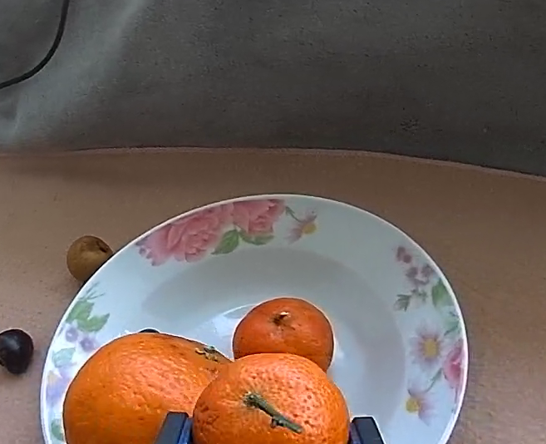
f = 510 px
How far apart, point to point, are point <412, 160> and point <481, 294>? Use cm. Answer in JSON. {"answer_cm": 9.9}
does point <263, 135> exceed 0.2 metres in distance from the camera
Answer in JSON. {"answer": true}
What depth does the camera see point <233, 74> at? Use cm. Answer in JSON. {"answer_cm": 27.9}
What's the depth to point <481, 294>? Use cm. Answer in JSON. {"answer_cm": 22.9}
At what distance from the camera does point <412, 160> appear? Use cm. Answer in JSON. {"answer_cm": 29.7}
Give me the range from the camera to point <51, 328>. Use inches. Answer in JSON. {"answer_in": 10.3}
